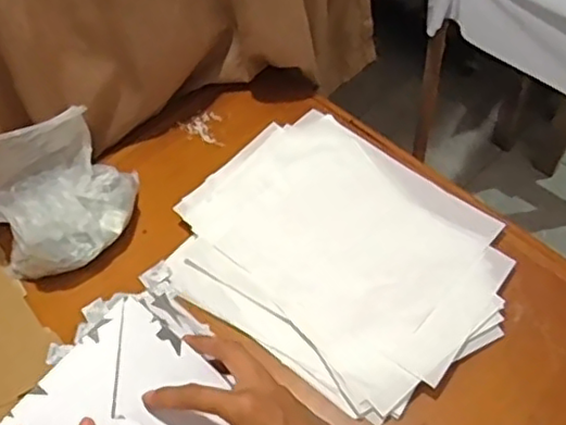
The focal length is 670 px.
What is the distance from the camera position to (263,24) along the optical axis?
927 millimetres

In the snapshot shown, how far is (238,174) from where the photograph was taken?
979mm

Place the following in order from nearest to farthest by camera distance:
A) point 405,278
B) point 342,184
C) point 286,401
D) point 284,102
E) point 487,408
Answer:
point 286,401 < point 487,408 < point 405,278 < point 342,184 < point 284,102

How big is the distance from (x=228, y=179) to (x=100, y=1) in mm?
296

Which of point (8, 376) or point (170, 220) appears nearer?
point (8, 376)

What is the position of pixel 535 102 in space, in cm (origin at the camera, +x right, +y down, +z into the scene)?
(69.6, -30.3, 182.7)

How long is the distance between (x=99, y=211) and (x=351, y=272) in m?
0.35

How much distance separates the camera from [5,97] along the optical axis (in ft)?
2.81

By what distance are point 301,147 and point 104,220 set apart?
304 millimetres

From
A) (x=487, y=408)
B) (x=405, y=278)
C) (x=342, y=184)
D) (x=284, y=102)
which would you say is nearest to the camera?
(x=487, y=408)

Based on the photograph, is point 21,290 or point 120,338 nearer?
point 120,338

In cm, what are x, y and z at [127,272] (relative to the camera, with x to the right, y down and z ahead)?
(-21.6, 8.3, 92.9)

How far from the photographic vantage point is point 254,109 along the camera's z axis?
109.4 cm

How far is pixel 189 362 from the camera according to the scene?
53.4cm

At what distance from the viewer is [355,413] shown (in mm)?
792

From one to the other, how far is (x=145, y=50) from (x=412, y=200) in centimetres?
43.3

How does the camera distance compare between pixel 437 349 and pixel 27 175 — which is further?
pixel 27 175

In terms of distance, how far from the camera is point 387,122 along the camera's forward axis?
218.6 centimetres

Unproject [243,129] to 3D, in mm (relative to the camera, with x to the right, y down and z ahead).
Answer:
(-63, -133, 1074)

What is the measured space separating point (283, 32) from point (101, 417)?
0.62 metres

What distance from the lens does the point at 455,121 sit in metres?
2.21

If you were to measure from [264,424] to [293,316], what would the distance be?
0.39 m

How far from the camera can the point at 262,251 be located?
0.90 meters
